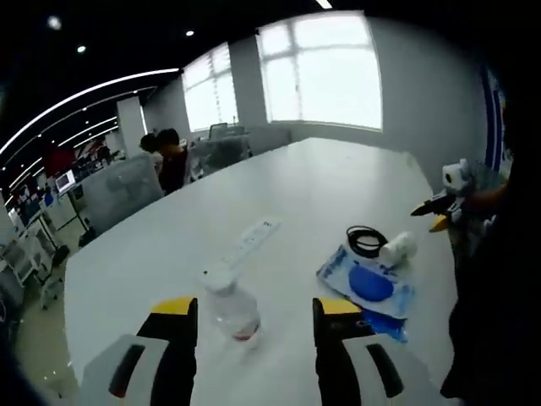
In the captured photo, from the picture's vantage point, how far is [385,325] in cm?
21.8

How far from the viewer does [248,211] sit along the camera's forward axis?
0.621 metres

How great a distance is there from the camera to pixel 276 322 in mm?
284

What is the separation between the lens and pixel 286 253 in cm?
43.2

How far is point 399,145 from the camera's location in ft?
5.277

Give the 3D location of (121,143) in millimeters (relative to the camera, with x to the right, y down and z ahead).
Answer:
(-4098, -2023, 3653)

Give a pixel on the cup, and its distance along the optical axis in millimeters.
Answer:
(397,248), 312 millimeters

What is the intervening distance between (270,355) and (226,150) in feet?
5.156

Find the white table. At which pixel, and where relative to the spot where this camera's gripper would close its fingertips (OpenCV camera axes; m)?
(303, 182), offset (0.179, -0.191, 0.654)

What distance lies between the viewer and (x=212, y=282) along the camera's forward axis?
0.160 meters

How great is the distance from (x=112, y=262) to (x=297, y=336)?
614 mm

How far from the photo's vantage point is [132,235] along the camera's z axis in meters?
0.570

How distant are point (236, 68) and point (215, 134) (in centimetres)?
143.8

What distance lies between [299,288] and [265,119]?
120.09 inches

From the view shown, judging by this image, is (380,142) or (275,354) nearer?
(275,354)

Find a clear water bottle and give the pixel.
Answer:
[230, 303]

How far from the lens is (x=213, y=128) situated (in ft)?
9.308

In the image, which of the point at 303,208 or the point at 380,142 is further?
the point at 380,142

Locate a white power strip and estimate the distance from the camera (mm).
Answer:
[254,238], 494 mm

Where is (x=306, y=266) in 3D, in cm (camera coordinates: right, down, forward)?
(9.6, 12.0, 38.8)

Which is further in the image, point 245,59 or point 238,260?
point 245,59
